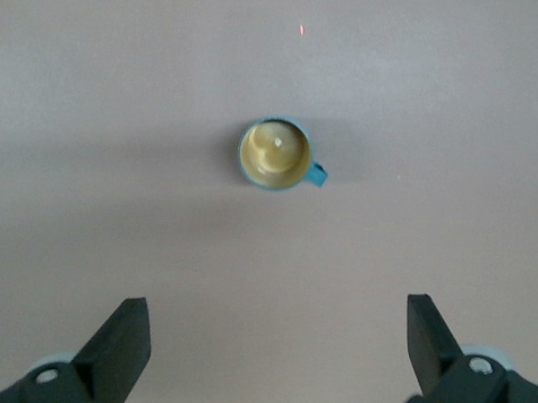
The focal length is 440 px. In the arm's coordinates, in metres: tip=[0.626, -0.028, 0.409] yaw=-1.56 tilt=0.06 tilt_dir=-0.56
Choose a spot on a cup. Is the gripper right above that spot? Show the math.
Cup: at (275, 155)
Spot straight below the gripper: (286, 169)
Offset right in the image ~ -0.015 m
Offset up in the image ~ 0.018 m
Image right, in the arm's axes = (cos(yaw), sin(yaw)) = (cos(-1.56), sin(-1.56)) = (0.011, -1.000)
Image up, in the arm's axes = (-sin(yaw), cos(yaw)) = (1.000, 0.011)
Move = offset right * image right + offset up * image up = -0.015 * (0.011, -1.000) + 0.018 * (1.000, 0.011) = (0.018, 0.015) m
New position = tip + move = (0.626, -0.028) + (0.018, 0.015) = (0.644, -0.013) m
Length of the move = sqrt(0.018**2 + 0.015**2) = 0.023 m
Lined up (within 0.02 m)? 0.023 >= 0.02, so no
